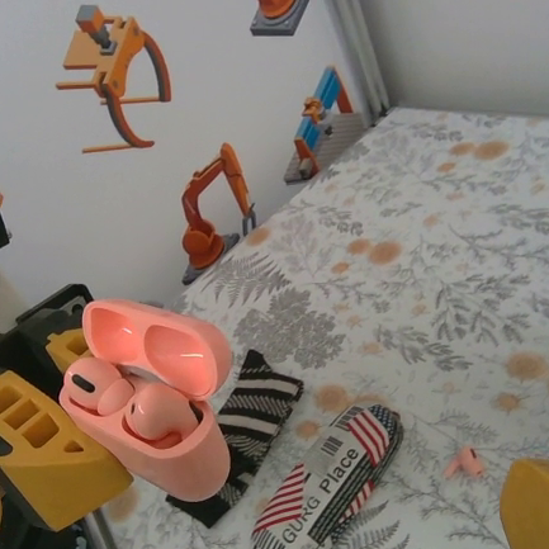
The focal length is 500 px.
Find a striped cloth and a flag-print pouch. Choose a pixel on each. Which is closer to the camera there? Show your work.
Striped cloth: at (252, 419), depth ≈ 49.9 cm
Flag-print pouch: at (329, 487), depth ≈ 39.1 cm
Compare the depths: 39.1 < 49.9
Closer to the camera: flag-print pouch
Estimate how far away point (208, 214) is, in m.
0.809
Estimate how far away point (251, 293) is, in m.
0.666
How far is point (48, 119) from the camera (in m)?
0.639
